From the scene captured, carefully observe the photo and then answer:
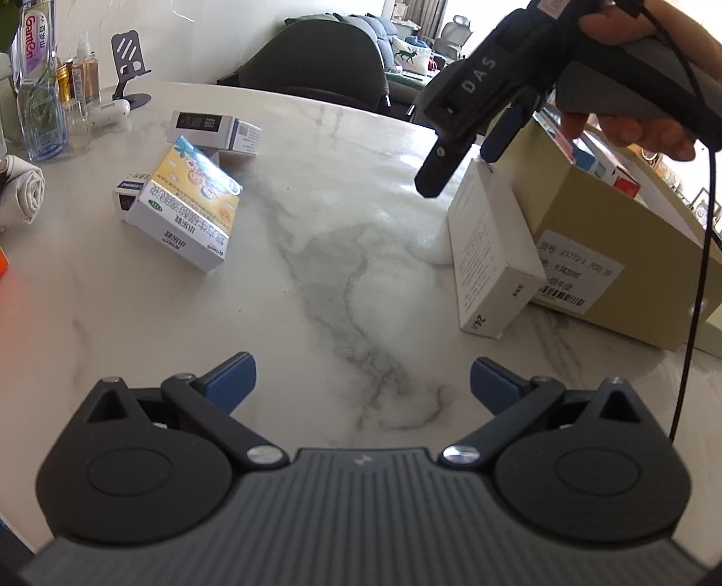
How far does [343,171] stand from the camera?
0.332 metres

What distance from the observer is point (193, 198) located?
7.64 inches

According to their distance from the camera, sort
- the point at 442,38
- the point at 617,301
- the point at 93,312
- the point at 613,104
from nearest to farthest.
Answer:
the point at 613,104 < the point at 93,312 < the point at 617,301 < the point at 442,38

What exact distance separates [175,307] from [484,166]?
26.5 centimetres

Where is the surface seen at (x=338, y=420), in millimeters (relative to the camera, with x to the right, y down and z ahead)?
(-12, 74, 164)

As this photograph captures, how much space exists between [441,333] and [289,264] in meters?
0.113

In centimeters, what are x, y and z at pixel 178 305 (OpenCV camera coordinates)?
(-11.4, 1.7, 18.6)

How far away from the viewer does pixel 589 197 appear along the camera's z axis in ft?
0.579

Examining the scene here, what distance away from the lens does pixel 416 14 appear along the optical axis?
132.90 inches

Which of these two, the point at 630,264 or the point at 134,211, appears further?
the point at 630,264

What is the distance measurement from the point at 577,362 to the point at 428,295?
13.6cm

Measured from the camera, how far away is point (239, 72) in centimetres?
86.0

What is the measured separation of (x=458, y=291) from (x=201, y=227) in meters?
0.183

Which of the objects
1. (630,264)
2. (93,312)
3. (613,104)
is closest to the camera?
(613,104)

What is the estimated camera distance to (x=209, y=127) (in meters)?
0.233

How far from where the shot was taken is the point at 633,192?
10.81 inches

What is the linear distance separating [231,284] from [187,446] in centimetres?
16.0

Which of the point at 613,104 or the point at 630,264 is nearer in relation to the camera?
the point at 613,104

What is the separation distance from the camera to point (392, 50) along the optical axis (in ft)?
8.072

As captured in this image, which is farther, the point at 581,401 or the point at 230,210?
the point at 230,210

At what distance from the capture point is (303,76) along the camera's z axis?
3.167ft

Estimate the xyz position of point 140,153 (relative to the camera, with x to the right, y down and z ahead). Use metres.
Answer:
(-0.245, -0.138, 0.293)

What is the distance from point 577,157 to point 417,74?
108.76 inches
